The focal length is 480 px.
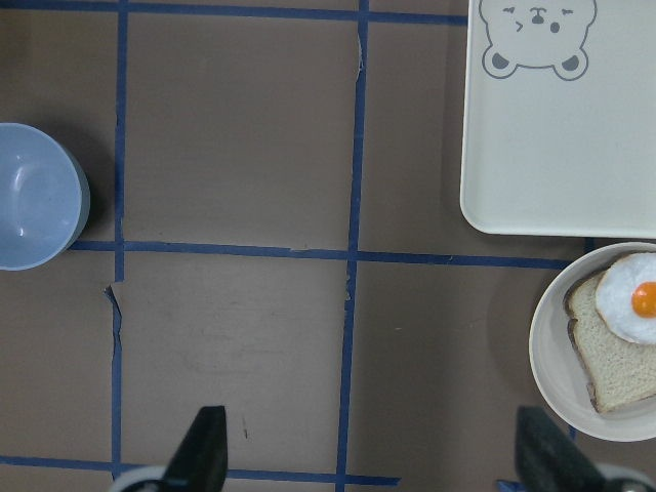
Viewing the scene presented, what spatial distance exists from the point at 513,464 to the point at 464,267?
0.22 metres

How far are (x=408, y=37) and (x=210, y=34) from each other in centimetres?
19.9

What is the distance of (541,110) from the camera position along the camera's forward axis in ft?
1.56

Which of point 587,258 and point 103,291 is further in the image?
point 103,291

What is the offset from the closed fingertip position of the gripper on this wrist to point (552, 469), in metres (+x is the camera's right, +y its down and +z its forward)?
(0.044, -0.001, -0.040)

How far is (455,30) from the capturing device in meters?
0.47

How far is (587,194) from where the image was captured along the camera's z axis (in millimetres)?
480

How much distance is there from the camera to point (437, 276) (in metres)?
0.49

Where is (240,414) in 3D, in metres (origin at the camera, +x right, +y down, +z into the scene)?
(-0.096, 0.177, 0.505)

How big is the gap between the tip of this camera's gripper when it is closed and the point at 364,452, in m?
0.38

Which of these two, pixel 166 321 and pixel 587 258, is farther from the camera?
pixel 166 321

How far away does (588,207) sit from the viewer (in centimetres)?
48.1

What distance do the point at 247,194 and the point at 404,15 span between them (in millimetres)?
239

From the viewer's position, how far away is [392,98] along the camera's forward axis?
0.48m

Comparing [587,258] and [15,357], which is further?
[15,357]

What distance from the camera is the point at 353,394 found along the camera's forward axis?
0.50 meters

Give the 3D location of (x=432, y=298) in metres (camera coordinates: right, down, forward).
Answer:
(0.105, 0.053, 0.493)

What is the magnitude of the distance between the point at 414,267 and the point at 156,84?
1.060 feet

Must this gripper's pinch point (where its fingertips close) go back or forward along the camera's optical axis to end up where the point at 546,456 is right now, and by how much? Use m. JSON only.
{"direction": "back", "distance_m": 0.037}

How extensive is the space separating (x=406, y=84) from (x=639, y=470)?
0.47 metres

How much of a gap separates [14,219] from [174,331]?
200mm

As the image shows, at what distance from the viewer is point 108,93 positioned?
0.48 m

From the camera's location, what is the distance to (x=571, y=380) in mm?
486

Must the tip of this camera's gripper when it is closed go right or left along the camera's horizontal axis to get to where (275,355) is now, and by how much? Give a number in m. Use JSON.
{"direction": "left", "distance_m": 0.071}

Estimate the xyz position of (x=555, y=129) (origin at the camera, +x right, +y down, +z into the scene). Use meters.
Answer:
(0.225, -0.119, 0.477)
